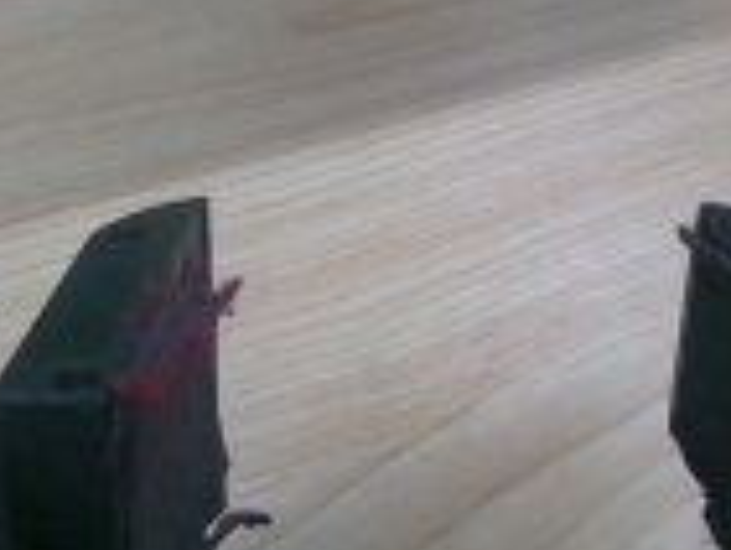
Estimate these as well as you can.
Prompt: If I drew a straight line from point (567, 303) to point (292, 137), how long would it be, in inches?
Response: The distance is about 2.3 inches.

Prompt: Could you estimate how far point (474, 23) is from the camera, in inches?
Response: 9.1 inches.

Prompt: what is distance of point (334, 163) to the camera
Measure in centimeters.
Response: It's about 20.1 centimeters away.

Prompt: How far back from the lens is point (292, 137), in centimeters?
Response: 20.5 centimeters from the camera.

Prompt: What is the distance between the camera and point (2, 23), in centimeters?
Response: Estimated at 22.0 centimeters.

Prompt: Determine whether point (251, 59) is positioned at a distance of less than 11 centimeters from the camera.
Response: No

